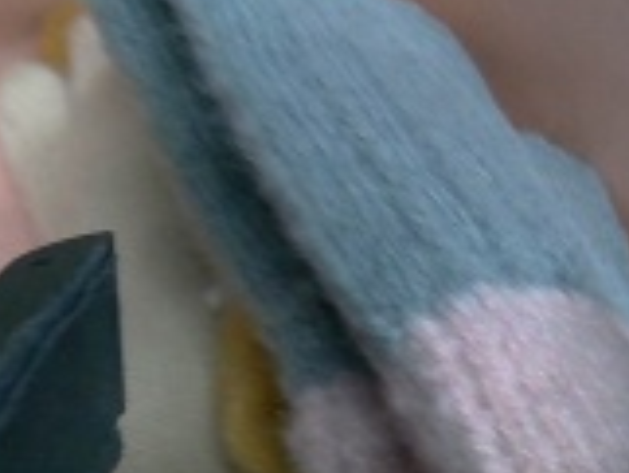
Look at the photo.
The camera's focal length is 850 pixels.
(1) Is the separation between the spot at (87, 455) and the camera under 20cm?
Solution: yep
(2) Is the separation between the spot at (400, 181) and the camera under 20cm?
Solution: yep
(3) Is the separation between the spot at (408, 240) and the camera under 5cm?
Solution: nope
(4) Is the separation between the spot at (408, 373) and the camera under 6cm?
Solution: nope
